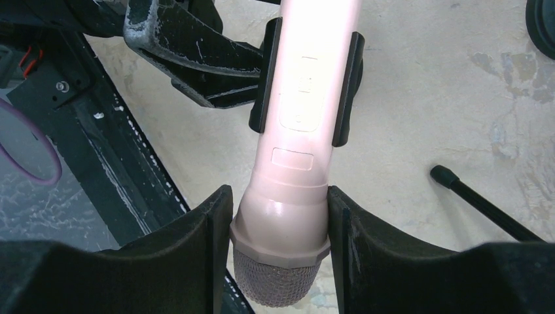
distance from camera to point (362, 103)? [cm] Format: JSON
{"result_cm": 31.0}

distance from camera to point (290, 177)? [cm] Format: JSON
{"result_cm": 12.0}

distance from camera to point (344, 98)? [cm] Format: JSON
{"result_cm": 12.1}

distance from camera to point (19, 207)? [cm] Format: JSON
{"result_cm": 38.8}

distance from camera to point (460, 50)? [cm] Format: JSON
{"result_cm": 28.7}

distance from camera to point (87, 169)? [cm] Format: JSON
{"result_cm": 36.3}

